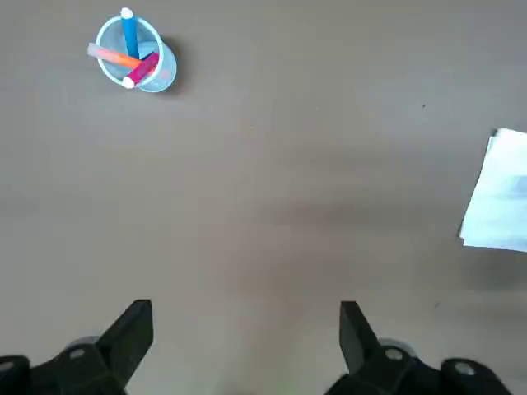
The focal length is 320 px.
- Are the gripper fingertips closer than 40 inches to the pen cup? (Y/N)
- Y
